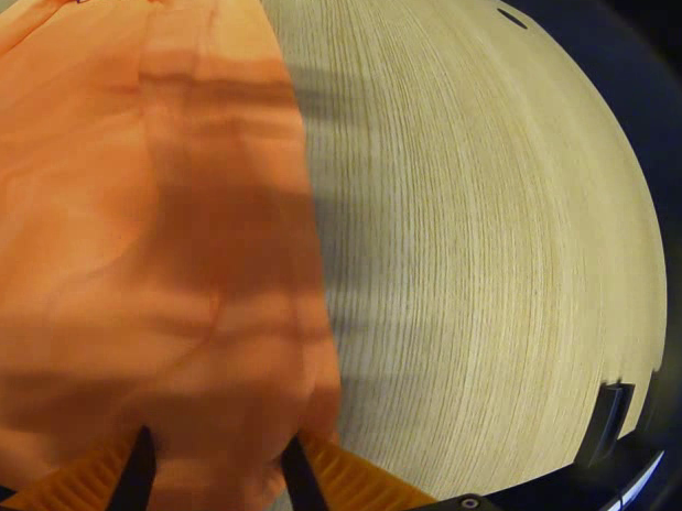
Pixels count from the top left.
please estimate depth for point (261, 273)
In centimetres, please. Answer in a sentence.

I'd estimate 12.7 centimetres.

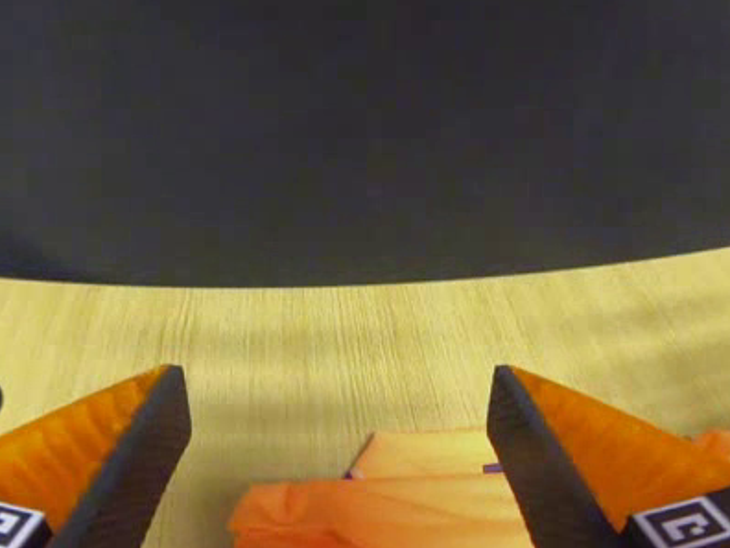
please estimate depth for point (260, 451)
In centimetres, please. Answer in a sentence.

I'd estimate 36.7 centimetres.

